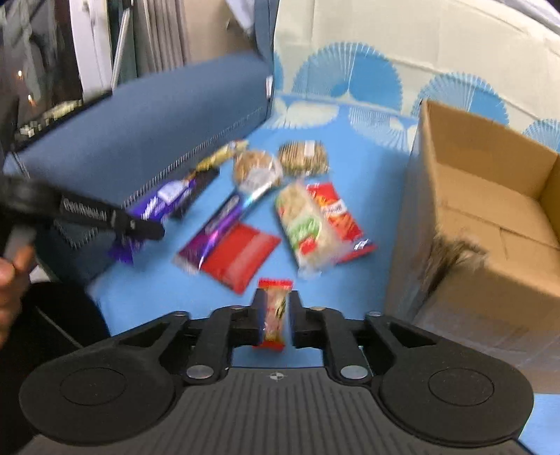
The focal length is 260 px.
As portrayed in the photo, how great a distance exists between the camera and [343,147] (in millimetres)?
475

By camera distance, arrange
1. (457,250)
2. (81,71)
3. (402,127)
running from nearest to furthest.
(457,250) → (402,127) → (81,71)

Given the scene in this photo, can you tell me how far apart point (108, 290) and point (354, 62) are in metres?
0.662

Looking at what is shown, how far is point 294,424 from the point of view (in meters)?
0.040

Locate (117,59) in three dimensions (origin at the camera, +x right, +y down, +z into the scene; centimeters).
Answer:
(-46.5, -50.8, 52.5)

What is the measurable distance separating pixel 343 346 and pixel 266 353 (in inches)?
4.86

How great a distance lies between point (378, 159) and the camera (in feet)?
1.424

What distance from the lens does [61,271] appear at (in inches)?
8.65

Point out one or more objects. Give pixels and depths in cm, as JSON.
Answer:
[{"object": "small candy", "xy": [275, 308], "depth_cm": 14.0}, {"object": "orange packet", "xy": [336, 210], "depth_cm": 31.7}]

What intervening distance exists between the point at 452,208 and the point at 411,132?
0.317m

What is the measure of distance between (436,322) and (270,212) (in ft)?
0.805

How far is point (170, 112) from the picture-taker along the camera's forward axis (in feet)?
1.094

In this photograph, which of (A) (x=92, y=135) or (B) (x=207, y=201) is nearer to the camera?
(A) (x=92, y=135)

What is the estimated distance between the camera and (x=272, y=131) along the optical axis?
21.14 inches

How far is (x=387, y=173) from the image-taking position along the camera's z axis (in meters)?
0.400

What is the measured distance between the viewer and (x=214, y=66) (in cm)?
44.6

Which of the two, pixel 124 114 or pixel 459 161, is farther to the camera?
pixel 459 161

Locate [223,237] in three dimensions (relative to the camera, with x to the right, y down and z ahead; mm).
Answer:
(-59, 3, 284)
